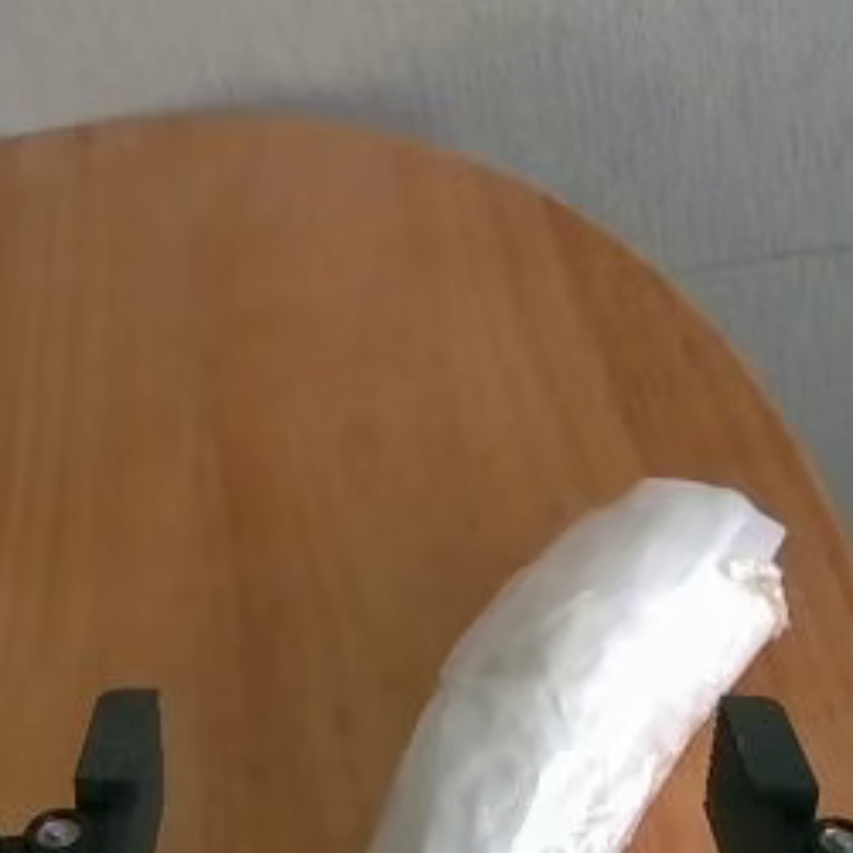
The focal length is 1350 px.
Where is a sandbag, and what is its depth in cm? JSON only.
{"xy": [605, 656], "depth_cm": 24.6}
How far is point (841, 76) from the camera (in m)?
0.497
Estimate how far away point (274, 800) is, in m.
0.306
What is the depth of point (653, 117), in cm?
52.1
